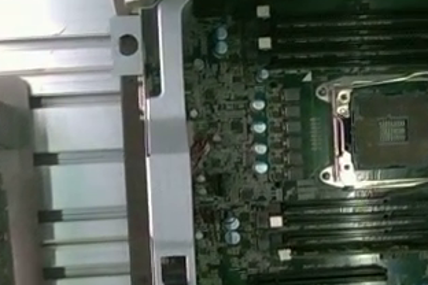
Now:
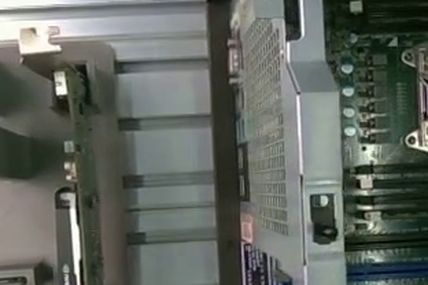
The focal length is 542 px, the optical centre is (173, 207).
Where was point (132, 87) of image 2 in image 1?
[49, 121]
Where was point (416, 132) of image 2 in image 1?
[330, 167]
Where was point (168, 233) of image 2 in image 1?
[84, 268]
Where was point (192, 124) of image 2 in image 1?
[111, 158]
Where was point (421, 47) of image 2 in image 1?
[336, 82]
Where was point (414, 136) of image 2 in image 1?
[329, 172]
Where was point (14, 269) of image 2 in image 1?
out of view
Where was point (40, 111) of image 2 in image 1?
out of view
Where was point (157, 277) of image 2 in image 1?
out of view
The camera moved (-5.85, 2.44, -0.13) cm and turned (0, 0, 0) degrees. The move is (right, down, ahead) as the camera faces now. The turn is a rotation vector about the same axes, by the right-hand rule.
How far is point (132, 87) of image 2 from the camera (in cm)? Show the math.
In image 1: (49, 121)
Lens distortion: small
With the camera's turn undone = (49, 121) rotated by (0, 0, 0) degrees = (49, 121)
Disparity in x = 49 - 132 = -83 px
Pixels from centre = 49 - 173 = -124 px
Depth = (focal length * move right - pixels from centre * move ahead) / disparity = (542 * (-5.85) - (-124) * (-0.13)) / (-83) = (-3170.7 - 16.12) / (-83) = -3186.82 / (-83) = 38.4 cm
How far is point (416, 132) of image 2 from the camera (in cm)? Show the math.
In image 1: (330, 167)
Lens distortion: small
With the camera's turn undone = (330, 167) rotated by (0, 0, 0) degrees = (330, 167)
Disparity in x = 330 - 416 = -86 px
Pixels from centre = 330 - 173 = 157 px
Depth = (focal length * move right - pixels from centre * move ahead) / disparity = (542 * (-5.85) - 157 * (-0.13)) / (-86) = (-3170.7 - (-20.41)) / (-86) = -3150.29 / (-86) = 36.6 cm
